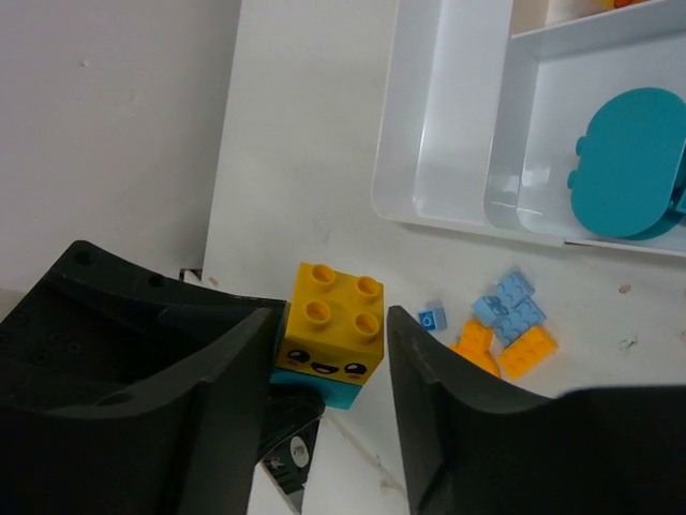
**If you trim the photo inward from its left edge, which gets cut off first, the yellow face brick located at column 334, row 326 or the small blue brick located at column 512, row 289?**
the yellow face brick

**If you set aside whichever of the small blue brick located at column 512, row 289 and the yellow face brick located at column 334, row 326 is farther from the camera, is the small blue brick located at column 512, row 289 what remains?**
no

**Suppose a light puff of air blows the small blue brick located at column 512, row 289 slightly toward the camera's left. Do the small blue brick located at column 512, row 289 and the yellow face brick located at column 334, row 326 end up further apart or closer together?**
closer together

